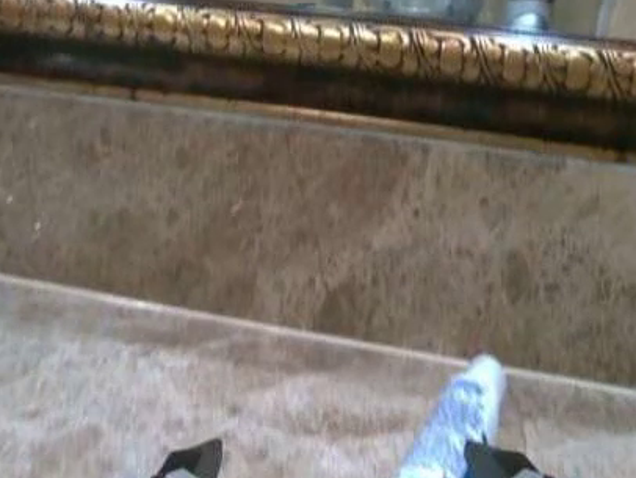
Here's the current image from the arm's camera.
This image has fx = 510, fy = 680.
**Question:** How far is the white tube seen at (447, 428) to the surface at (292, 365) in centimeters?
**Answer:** Approx. 13.4 cm.

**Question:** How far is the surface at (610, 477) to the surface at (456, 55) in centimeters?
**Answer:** Approx. 21.2 cm.

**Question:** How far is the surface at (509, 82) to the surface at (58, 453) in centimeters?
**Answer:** Approx. 31.6 cm.

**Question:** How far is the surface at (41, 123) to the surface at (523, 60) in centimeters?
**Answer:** Approx. 35.2 cm.

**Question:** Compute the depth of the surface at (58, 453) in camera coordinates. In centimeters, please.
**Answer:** Approx. 27.6 cm.

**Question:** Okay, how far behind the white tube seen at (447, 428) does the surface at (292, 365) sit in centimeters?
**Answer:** Approx. 10.3 cm.

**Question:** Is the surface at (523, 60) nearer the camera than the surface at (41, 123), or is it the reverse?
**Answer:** The surface at (523, 60).

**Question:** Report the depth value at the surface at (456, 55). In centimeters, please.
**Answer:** Approx. 33.2 cm.

